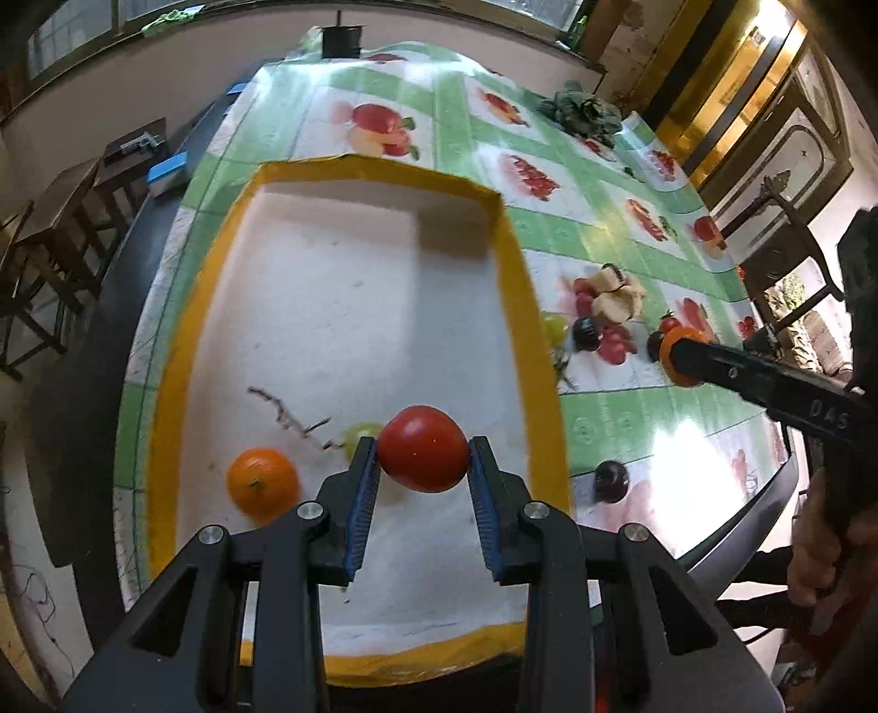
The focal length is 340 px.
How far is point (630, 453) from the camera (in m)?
0.22
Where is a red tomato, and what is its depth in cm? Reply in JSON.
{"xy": [422, 449], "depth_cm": 10.5}
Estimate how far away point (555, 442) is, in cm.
15.8
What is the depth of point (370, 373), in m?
0.19
